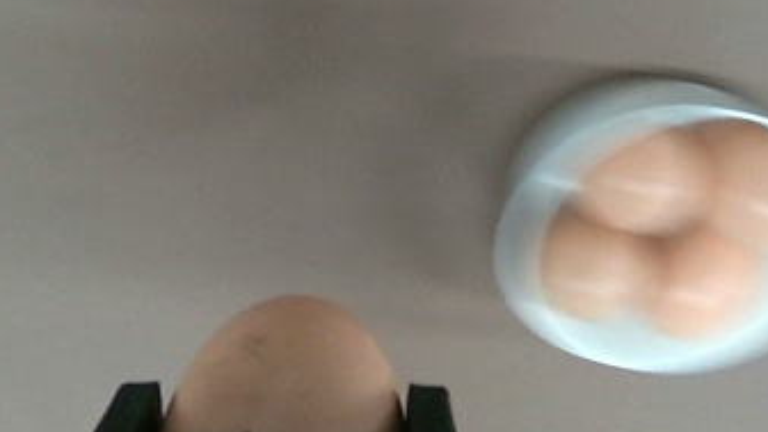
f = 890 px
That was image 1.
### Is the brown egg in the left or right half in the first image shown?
right

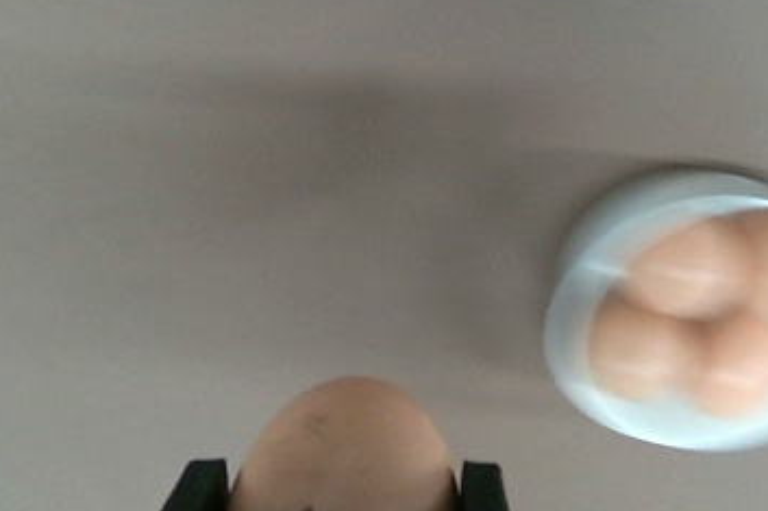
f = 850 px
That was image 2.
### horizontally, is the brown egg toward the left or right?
right

